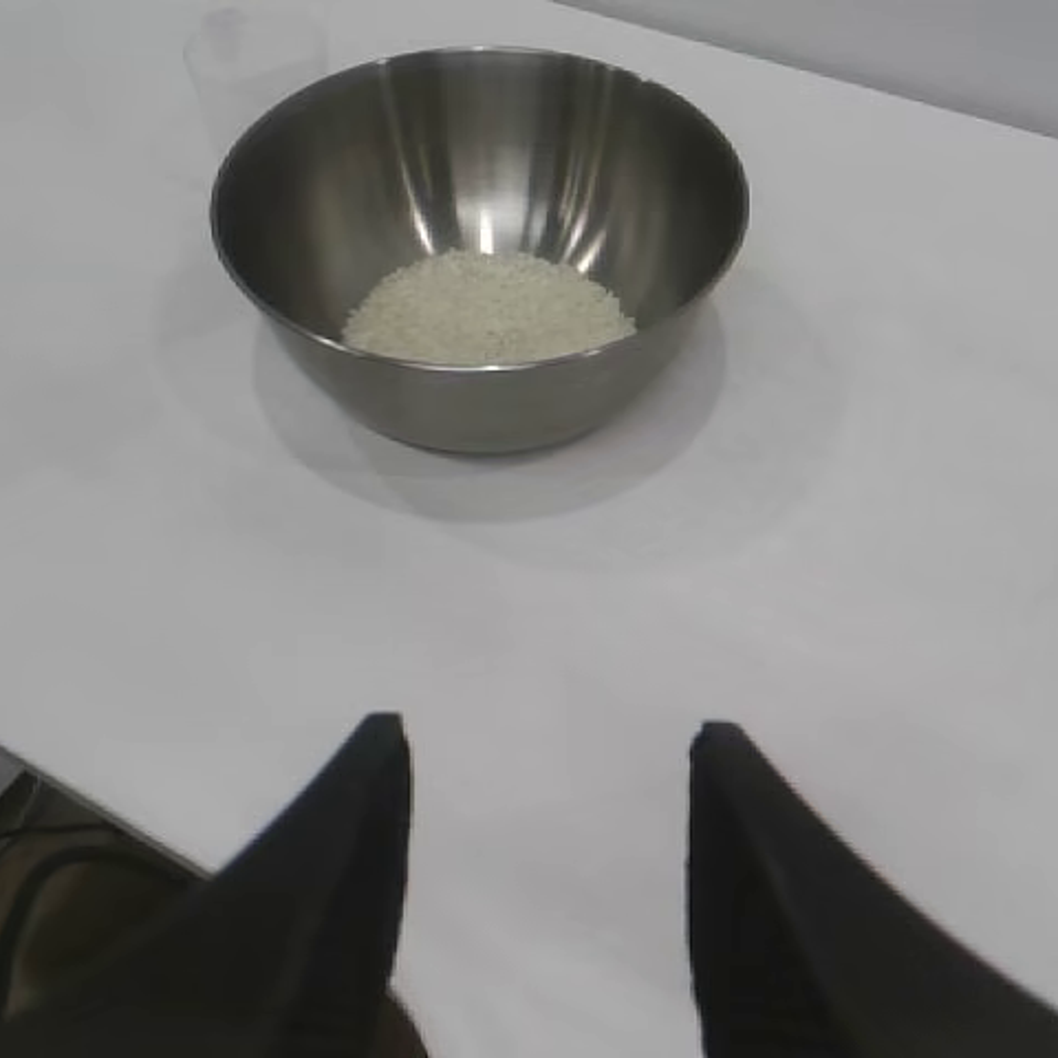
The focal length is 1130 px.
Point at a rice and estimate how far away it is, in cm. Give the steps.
Location: (461, 307)
Edge pixels: (355, 308), (620, 308)
Size in the image = 620 - 355 = 265 px
Actual size ~ 9.8 cm
Distance = focal length * actual size / size in the image = 1130 * 9.8 / 265 = 41.8 cm
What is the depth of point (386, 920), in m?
0.106
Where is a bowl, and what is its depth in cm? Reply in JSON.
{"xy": [404, 159], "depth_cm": 42.4}
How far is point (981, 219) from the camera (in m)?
0.484
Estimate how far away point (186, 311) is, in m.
0.429
